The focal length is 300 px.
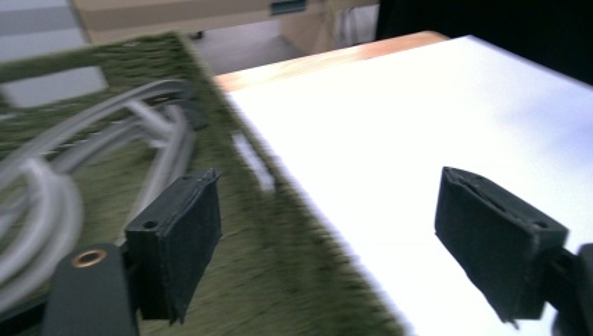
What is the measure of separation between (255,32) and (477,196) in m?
2.30

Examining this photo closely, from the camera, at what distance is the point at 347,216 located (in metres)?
0.30

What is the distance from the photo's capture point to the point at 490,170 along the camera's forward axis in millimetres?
358

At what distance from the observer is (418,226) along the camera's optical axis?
29.4 cm

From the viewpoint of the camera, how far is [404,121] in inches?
16.63

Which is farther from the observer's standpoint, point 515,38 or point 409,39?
point 515,38

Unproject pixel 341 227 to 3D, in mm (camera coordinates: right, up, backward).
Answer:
(42, -57, -288)

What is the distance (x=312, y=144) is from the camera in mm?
375

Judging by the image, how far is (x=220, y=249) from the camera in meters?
0.26

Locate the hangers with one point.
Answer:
[86, 140]

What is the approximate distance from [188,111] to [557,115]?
1.724ft

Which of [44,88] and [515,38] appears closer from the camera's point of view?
[515,38]

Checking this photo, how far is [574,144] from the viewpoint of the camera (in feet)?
1.32

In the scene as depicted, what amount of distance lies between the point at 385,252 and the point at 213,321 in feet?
0.50

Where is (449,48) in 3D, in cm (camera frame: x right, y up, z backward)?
(31.3, 24.5, -62.0)

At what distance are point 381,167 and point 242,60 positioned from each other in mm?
1662

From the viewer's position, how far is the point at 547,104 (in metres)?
0.47

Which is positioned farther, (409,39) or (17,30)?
(17,30)
